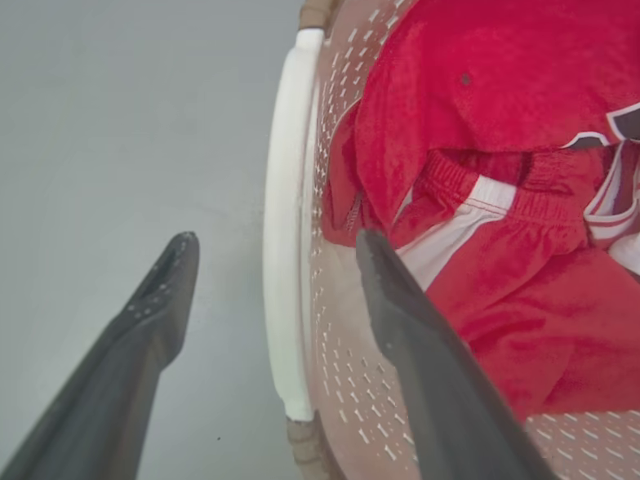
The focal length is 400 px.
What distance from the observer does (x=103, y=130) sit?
210mm

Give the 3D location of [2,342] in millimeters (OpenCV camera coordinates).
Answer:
(-181, 59, 212)

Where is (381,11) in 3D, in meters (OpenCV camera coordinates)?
(0.026, -0.098, 0.167)

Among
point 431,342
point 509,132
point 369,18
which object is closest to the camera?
point 431,342

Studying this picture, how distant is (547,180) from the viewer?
0.240 m

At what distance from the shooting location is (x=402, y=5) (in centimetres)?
17.6

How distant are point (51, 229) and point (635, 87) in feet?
1.050

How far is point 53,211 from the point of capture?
21.6cm

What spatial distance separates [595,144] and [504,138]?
0.048m

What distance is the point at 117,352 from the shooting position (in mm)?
67

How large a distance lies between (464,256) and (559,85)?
104 mm

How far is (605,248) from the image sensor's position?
0.248 meters

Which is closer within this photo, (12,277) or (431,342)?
(431,342)

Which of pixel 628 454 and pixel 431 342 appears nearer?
pixel 431 342

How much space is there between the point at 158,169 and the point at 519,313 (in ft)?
0.718

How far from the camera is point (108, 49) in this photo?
20.2 centimetres

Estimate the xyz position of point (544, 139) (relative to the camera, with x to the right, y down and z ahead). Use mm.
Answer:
(125, -57, 228)

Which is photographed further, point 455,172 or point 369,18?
point 455,172

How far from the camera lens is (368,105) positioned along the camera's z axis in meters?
0.226

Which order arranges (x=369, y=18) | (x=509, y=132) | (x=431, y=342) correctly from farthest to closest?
1. (x=509, y=132)
2. (x=369, y=18)
3. (x=431, y=342)

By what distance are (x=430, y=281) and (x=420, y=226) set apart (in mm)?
34

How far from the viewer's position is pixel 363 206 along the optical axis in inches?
10.23

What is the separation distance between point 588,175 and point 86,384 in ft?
0.884
